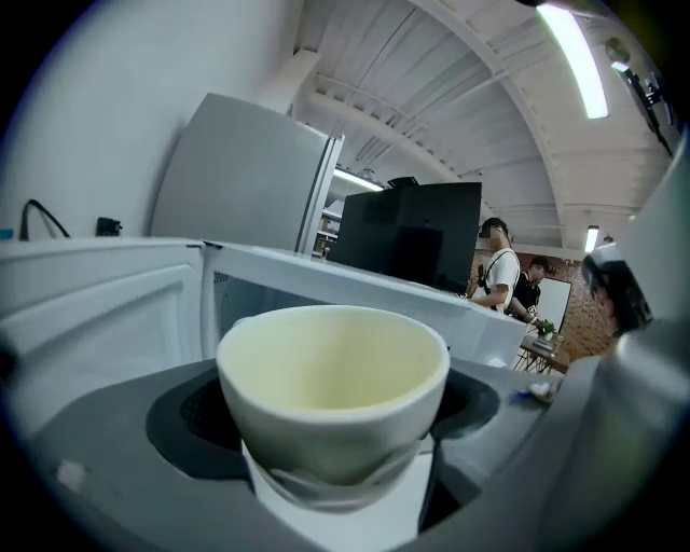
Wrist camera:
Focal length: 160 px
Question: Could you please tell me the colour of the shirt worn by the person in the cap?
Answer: White

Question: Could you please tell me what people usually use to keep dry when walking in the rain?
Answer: An umbrella

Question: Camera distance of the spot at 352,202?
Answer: 1565 mm

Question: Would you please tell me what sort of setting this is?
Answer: An indoor room

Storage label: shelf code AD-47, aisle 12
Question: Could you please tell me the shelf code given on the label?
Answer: AD-47

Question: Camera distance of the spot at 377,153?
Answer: 2414 mm

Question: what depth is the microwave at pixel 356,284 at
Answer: 159 mm

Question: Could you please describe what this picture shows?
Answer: A pale cup is close to the camera in front of an open white microwave, with a tall grey cabinet or fridge, a large dark screen and two people in the background.

